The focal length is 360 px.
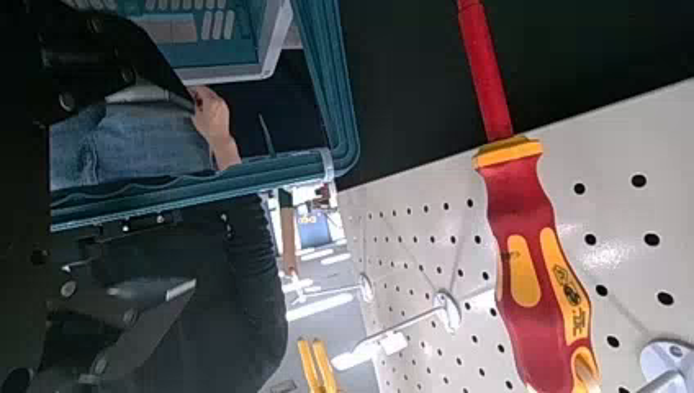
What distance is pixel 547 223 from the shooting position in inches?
5.05

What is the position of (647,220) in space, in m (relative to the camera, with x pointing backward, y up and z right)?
(-0.170, -0.009, 0.144)

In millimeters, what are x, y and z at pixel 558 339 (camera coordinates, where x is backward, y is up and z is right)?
(-124, -49, 73)

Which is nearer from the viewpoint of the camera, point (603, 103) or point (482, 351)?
point (603, 103)

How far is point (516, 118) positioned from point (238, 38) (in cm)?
23.4

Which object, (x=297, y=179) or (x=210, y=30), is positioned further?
(x=210, y=30)

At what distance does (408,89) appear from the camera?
0.35 m

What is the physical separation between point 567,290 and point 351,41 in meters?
0.39

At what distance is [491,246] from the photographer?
0.864ft

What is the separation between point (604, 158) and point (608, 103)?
3.2 cm

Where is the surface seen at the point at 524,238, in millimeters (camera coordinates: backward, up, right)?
(-128, -14, 64)

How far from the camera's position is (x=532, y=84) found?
0.736 ft

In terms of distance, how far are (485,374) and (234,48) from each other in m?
0.35

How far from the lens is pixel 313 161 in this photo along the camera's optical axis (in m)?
0.17

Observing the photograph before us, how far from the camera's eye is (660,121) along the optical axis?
0.520 feet

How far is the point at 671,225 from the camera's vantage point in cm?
16.2

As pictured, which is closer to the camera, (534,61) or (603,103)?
(603,103)

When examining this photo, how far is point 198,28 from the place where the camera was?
30.0cm

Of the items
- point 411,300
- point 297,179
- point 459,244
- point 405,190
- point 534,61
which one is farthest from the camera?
point 411,300

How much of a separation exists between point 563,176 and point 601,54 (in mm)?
66

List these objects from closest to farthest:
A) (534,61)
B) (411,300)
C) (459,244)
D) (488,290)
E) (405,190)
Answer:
(534,61) < (488,290) < (459,244) < (405,190) < (411,300)

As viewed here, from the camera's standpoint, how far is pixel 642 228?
0.17 m

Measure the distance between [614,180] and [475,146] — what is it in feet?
0.38
